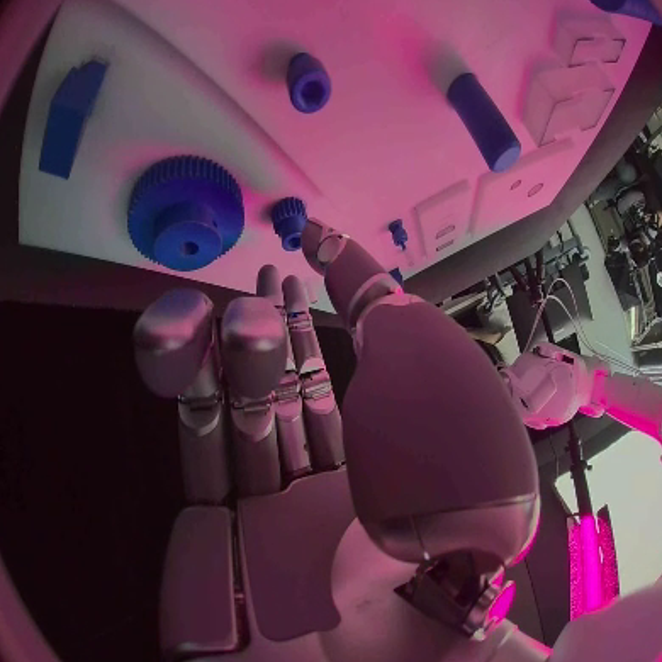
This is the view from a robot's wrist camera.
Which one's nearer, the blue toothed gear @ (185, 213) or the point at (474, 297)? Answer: That's the blue toothed gear @ (185, 213).
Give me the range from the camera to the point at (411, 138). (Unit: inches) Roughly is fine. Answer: It's roughly 4 in from the lens.
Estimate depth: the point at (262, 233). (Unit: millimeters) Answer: About 149 mm.
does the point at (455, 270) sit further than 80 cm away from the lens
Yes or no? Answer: no
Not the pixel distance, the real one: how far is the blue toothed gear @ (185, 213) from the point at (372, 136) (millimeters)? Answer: Best guess: 92 mm.
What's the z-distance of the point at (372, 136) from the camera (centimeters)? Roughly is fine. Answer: Roughly 9 cm from the viewpoint.
